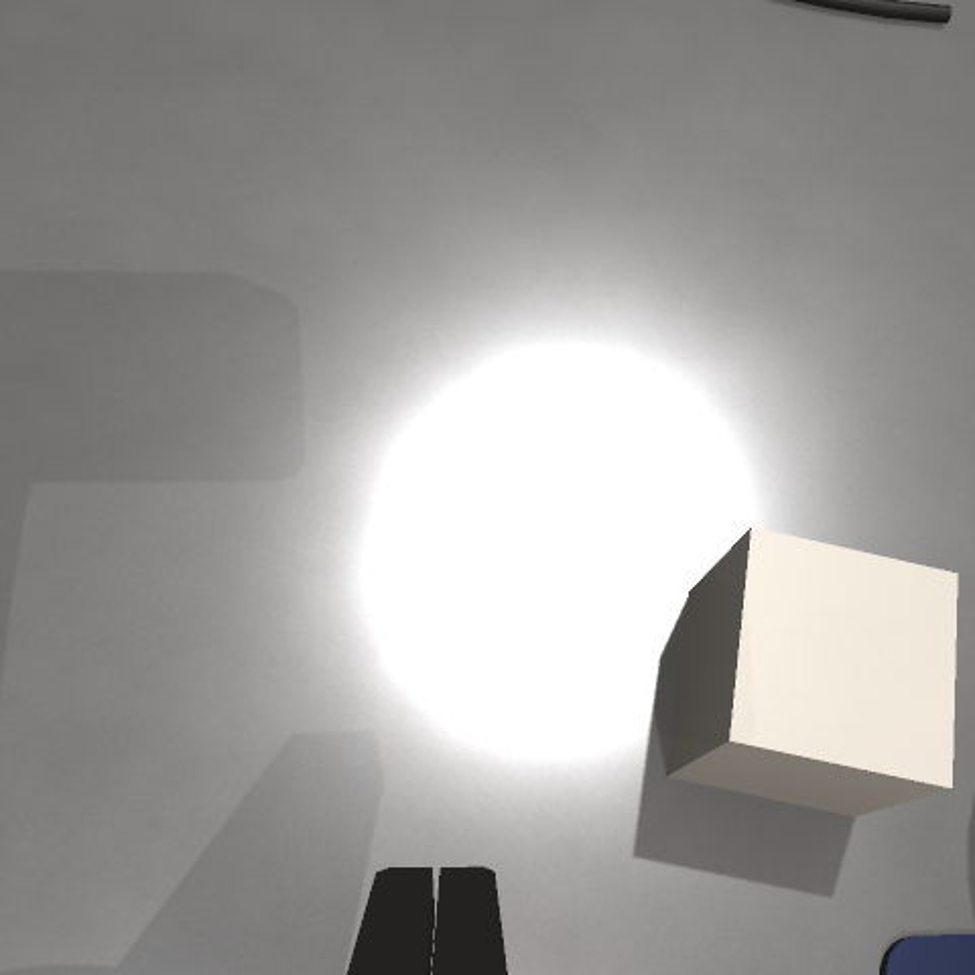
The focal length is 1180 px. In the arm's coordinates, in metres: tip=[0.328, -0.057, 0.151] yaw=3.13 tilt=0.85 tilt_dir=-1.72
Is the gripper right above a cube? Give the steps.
Cube: pixel (817, 677)
Going straight down, the gripper lands at: (397, 917)
Error right in the picture ≈ 0.069 m
Error up in the picture ≈ 0.037 m
Picture right, in the arm's axes = (cos(yaw), sin(yaw)) = (cos(3.13), sin(3.13)) = (-1.000, 0.012)
Picture up, in the arm's axes = (-sin(yaw), cos(yaw)) = (-0.012, -1.000)
Move = error right * picture right + error up * picture up = 0.069 * (-1.000, 0.012) + 0.037 * (-0.012, -1.000) = (-0.069, -0.036) m
Goal = tip + move = (0.328, -0.057) + (-0.069, -0.036) = (0.259, -0.093) m
Length of the move = sqrt((-0.069)^2 + (-0.036)^2) = 0.078 m
Lined up (within 0.02 m)? 0.078 >= 0.02, so no
